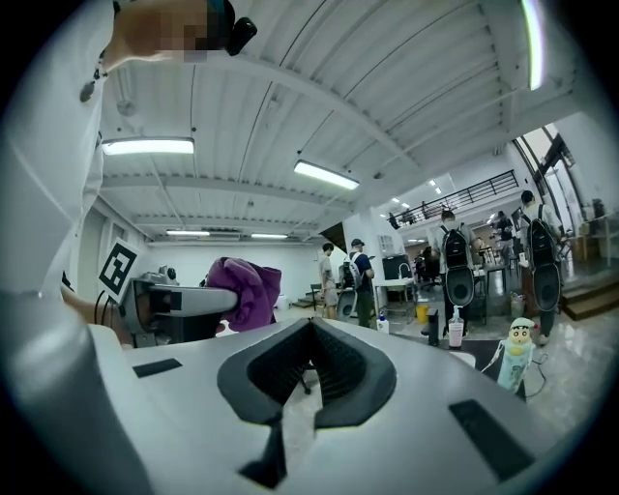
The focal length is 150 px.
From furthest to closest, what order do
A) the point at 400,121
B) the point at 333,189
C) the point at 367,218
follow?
1. the point at 367,218
2. the point at 333,189
3. the point at 400,121

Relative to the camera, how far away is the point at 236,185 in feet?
7.472

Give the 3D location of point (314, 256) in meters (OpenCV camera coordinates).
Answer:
(0.108, 0.437, 5.637)

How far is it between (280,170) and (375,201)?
7.523ft

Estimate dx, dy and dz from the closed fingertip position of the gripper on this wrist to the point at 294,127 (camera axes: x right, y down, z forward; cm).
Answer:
(-20.4, -148.0, 136.8)

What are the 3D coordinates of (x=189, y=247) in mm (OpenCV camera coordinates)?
(-3866, 50, 3811)

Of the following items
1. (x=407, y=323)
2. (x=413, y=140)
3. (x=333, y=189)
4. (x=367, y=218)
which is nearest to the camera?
(x=413, y=140)

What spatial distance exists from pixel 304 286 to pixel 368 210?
3.398 m

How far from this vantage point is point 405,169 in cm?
239.0

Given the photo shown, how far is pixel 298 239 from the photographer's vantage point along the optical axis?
5158 millimetres

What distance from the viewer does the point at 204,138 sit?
1323mm

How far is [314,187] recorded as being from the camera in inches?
112.69

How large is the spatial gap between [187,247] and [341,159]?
193.50 inches

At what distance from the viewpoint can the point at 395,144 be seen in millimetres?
1612

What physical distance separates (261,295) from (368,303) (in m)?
2.153

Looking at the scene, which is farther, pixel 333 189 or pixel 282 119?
pixel 333 189

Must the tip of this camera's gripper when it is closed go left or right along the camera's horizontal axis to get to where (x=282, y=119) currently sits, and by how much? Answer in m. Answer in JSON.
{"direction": "left", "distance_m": 0.325}

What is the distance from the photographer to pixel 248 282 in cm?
15.7

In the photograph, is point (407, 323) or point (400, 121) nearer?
point (400, 121)

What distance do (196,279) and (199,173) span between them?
3417 mm

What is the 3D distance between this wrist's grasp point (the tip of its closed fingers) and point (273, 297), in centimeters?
9.2

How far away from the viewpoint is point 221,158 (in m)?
1.702

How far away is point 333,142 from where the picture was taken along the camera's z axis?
70.25 inches

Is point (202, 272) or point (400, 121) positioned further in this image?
point (202, 272)

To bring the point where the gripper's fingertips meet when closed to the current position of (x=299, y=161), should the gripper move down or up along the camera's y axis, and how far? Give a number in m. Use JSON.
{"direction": "up", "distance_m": 1.130}

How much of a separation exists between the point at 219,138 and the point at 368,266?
2.616 meters

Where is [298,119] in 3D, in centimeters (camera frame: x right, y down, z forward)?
(-15.7, -145.4, 137.5)
